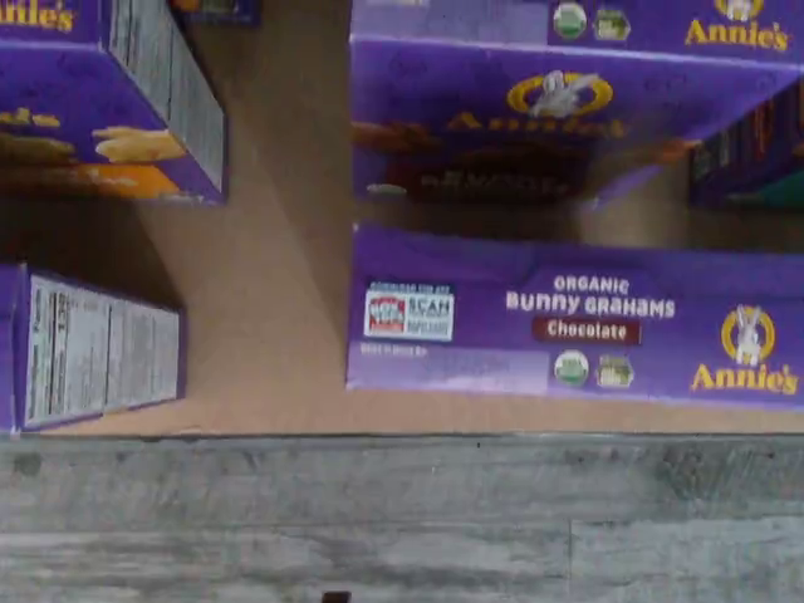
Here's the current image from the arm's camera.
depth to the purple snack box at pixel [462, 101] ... 258mm.
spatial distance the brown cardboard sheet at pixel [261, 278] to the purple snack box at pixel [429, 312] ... 218mm.
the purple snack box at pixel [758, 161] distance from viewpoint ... 359mm.
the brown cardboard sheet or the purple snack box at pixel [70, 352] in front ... The purple snack box.
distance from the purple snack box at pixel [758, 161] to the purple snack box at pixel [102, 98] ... 286mm.
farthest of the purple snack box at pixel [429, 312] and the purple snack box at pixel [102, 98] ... The purple snack box at pixel [102, 98].
